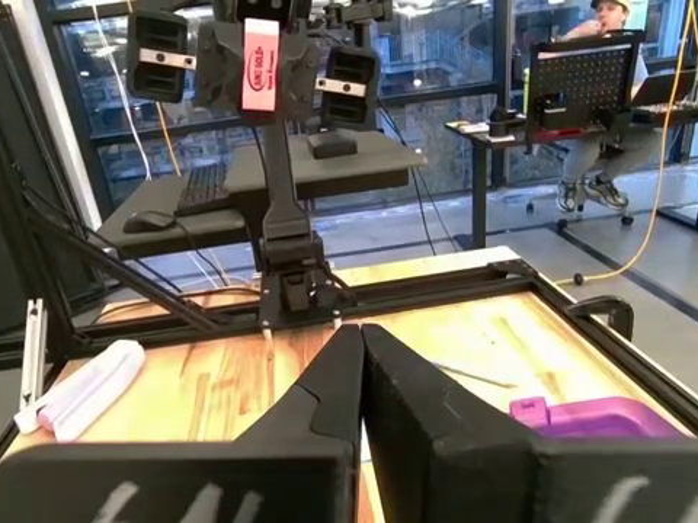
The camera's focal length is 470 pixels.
### Ranking the point at 543,228 and the point at 697,151 by distance from the camera, which comes out farther? Answer in a sentence.
Of the point at 543,228 and the point at 697,151, the camera is farther from the point at 697,151.

### Less than 0.23 meters between the lens and the point at 162,73? (yes/no)
no

### depth from camera for the point at 178,247
[metres] Tell me briefly.
The depth of the point at 178,247 is 1.0 meters.

### Compare the depth of the point at 490,358 and the point at 682,146; which is closer to the camera? Answer in a sentence.
Between the point at 490,358 and the point at 682,146, the one closer to the camera is the point at 490,358.

### distance from the point at 490,358 to the point at 162,73 in metres? Answer in a sentence.
The point at 490,358 and the point at 162,73 are 0.5 meters apart.

### Depth of the point at 87,63 from the viewer in metres? Answer in a sentence.
Measured from the camera, the point at 87,63 is 3.2 meters away.

### Work out how far the point at 87,63 is from the point at 543,228. [metres] Answer in a sentence.
The point at 87,63 and the point at 543,228 are 3.4 meters apart.

